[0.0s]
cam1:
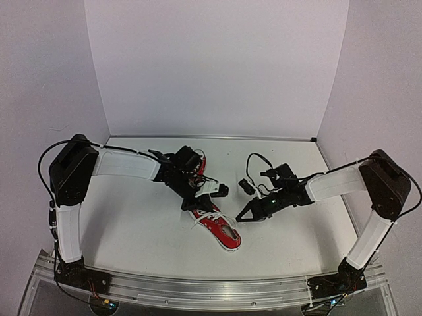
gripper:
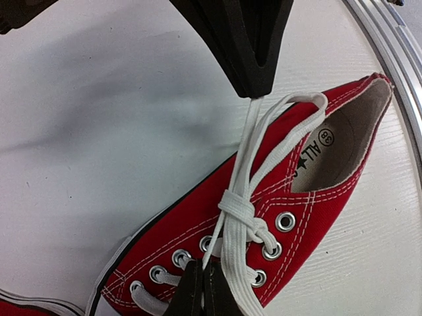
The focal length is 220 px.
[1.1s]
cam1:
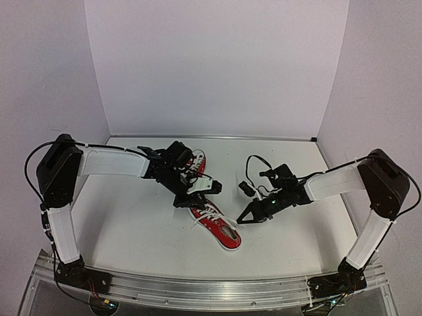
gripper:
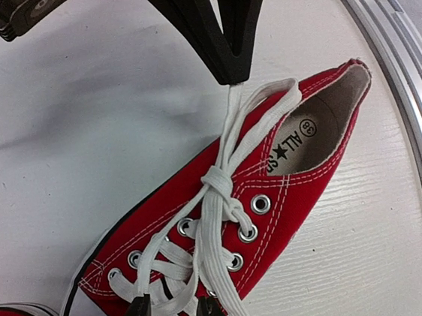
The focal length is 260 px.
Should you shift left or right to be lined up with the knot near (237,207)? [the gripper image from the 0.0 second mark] right
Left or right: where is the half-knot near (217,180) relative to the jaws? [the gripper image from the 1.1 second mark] right
